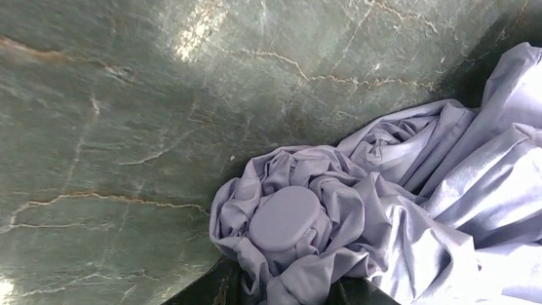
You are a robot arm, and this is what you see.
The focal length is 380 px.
Please report the left/right offset of the fabric located at column 456, row 207 from the gripper. No need to be exact.
Answer:
6 cm right
Give the depth of the fabric located at column 456, row 207 relative to the camera. No need to be exact.
Answer:
around 14 cm
